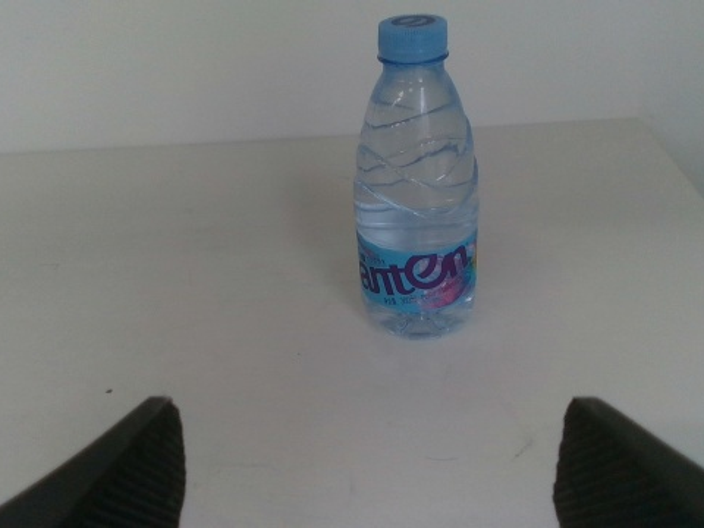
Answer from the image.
What left-right shift would put the TCP in line with the bottle near <417, 166>? Round it. Answer in a sentence.
The lateral shift required before the jaws line up with the bottle near <417, 166> is 3cm to the right.

On which side, left or right, of the fingers is the blue cap near <414, 34>? Answer in a sentence.
The side of the gripper that the blue cap near <414, 34> is on is the right.

How far past the fingertips, in the pointing direction, is the bottle near <417, 166>? Round it. Answer in a sentence.
Along the tool axis, the bottle near <417, 166> sits beyond the tool tip by 20cm.

From where this photo was taken, how far away is the blue cap near <414, 34>? Round it. Answer in a sentence.
From where the picture was taken, the blue cap near <414, 34> is about 28cm away.

If I want the jaws centered on the blue cap near <414, 34> vertically in the wrist view, how far up or down do I go? Round it. Answer in a sentence.
In the wrist view, the vertical jog that puts the tool tip in line with the blue cap near <414, 34> is 6cm up.

